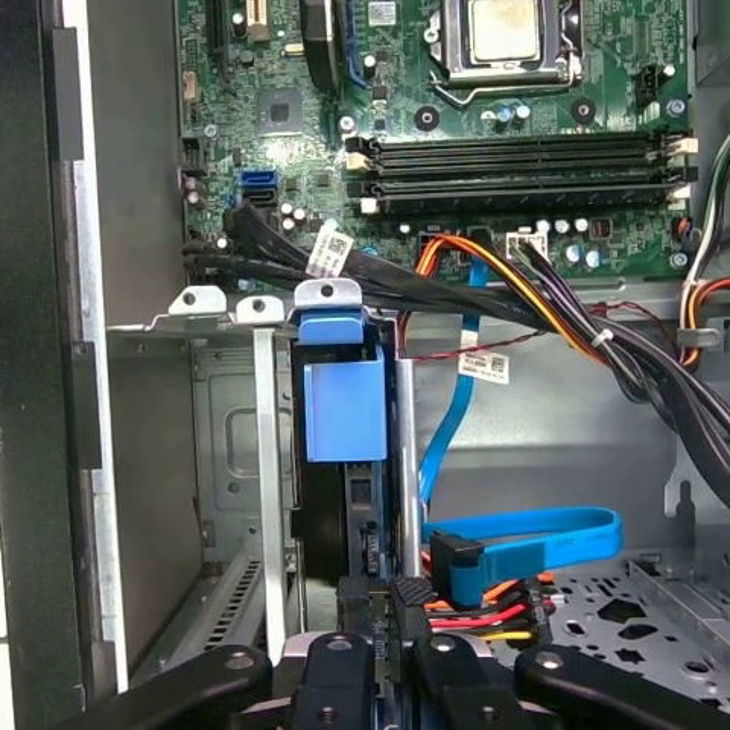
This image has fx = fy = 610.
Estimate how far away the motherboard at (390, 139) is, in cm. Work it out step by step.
Actual size ≈ 23.7 cm
Endpoints: (181, 139), (692, 139)
Apparent size = 692 - 181 = 511 px
Depth = focal length × actual size / apparent size = 610 × 23.7 / 511 = 28.3 cm
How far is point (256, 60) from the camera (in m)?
0.29
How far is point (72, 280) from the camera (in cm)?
14.8
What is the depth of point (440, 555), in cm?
17.9
